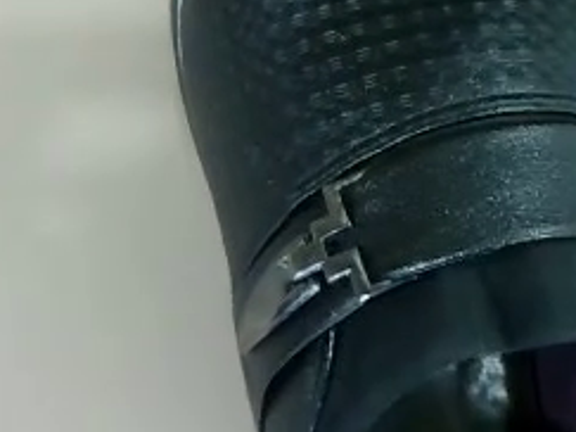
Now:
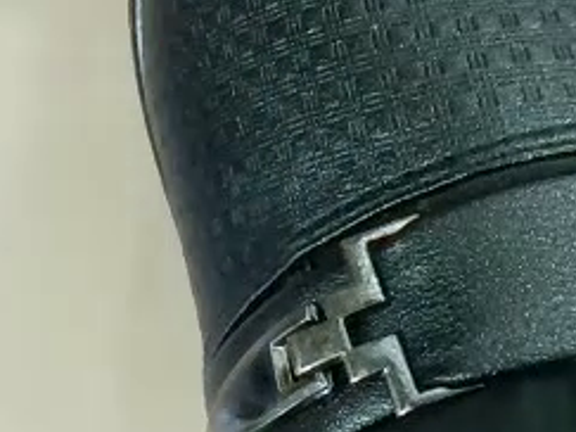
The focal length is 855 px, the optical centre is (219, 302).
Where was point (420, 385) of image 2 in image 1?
moved
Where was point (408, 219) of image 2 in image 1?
moved
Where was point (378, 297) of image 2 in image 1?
moved
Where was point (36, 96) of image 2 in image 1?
out of view
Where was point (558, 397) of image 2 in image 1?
on the gripper
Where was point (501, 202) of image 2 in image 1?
moved
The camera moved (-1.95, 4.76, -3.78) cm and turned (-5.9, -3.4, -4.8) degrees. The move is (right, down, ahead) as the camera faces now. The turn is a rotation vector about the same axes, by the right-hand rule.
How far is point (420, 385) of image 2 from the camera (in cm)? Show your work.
Same point in image 1: it moved, so can't triangulate
Depth by eye ≈ 9.5 cm
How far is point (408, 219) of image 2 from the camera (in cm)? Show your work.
Same point in image 1: it moved, so can't triangulate
Depth by eye ≈ 9.9 cm
